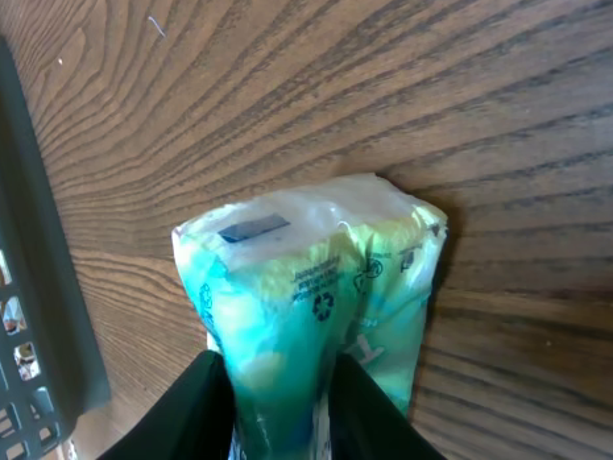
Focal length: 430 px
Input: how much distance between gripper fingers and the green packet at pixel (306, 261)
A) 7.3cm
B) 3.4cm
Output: B
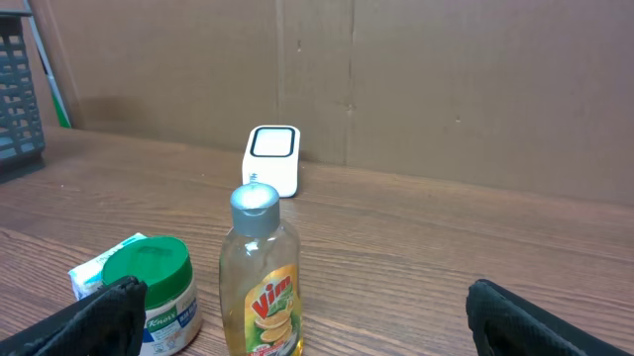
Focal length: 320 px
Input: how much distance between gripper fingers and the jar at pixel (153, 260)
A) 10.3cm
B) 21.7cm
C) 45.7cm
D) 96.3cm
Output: B
